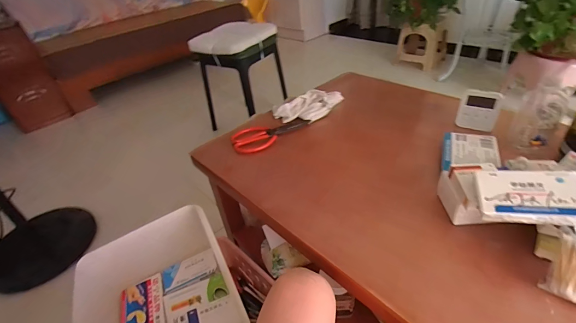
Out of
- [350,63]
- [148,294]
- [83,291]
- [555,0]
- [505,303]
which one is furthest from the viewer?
[350,63]

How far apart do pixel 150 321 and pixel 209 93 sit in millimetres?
1106

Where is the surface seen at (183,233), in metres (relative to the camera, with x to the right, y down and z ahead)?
(-0.247, 0.170, 0.729)

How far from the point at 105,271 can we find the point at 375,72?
71.99 inches

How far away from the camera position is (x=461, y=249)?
44.5cm

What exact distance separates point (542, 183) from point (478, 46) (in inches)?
74.42

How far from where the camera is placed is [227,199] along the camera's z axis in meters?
0.797

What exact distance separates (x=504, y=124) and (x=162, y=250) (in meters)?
0.793

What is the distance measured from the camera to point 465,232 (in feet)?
1.524

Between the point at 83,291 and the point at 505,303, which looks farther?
the point at 83,291

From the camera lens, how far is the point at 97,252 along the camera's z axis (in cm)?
61.7

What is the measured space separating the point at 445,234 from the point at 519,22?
1.377 m

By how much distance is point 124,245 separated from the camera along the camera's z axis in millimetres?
634

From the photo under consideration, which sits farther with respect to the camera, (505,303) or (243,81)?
(243,81)

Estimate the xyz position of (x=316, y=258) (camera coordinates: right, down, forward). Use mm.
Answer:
(42, 144, 457)

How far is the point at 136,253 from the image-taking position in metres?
0.661

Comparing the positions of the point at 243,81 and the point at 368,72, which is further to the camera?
the point at 368,72

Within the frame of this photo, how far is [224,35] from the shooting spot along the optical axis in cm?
133.7

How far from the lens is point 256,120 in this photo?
81.9 cm

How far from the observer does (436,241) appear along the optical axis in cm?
45.9

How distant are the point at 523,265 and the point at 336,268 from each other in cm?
24.6

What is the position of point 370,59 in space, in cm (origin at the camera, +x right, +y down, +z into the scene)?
(58.5, -72.0, 218.0)

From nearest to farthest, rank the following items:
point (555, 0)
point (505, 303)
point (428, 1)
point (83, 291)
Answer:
point (505, 303) → point (83, 291) → point (555, 0) → point (428, 1)
